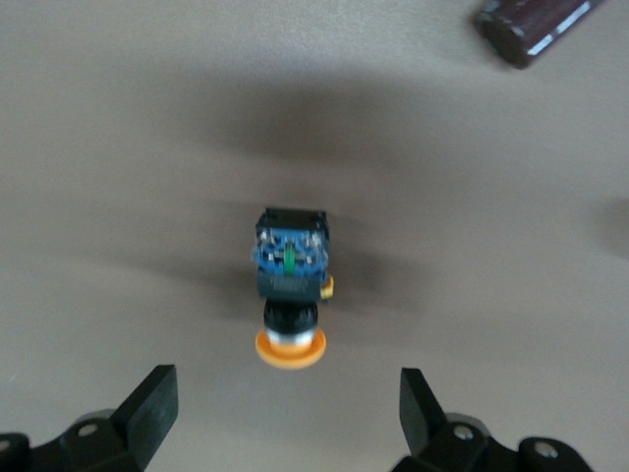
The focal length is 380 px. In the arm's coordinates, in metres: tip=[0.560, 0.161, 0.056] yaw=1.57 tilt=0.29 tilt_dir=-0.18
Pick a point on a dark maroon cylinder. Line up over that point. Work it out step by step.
Dark maroon cylinder: at (521, 29)
Going straight down, the gripper lands at: (298, 328)
Offset right in the picture ≈ 0.085 m
Offset up in the picture ≈ 0.135 m
Picture right, in the arm's axes = (cos(yaw), sin(yaw)) = (cos(1.57), sin(1.57)) = (0.001, 1.000)
Picture up, in the arm's axes = (-sin(yaw), cos(yaw)) = (-1.000, 0.001)
Move = offset right · picture right + offset up · picture up = 0.085 · (0.001, 1.000) + 0.135 · (-1.000, 0.001) = (-0.135, 0.085) m
Goal = tip + move = (0.560, 0.161) + (-0.135, 0.085) = (0.425, 0.246) m
Distance to move = √((-0.135)² + 0.085²) = 0.160 m
Lined up before moving (within 0.02 m)? 0.160 ≥ 0.02, so no
